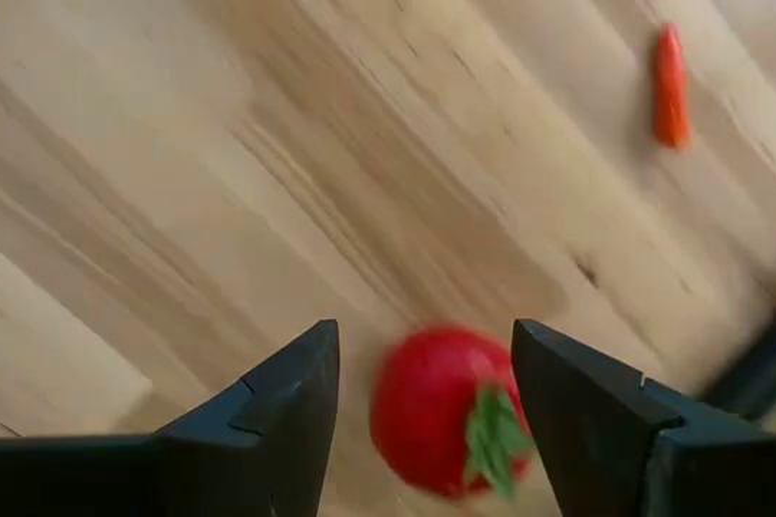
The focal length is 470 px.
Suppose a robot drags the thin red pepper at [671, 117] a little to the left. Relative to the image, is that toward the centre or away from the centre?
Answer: Toward the centre.
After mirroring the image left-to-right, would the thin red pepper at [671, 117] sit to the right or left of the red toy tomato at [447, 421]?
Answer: Left.
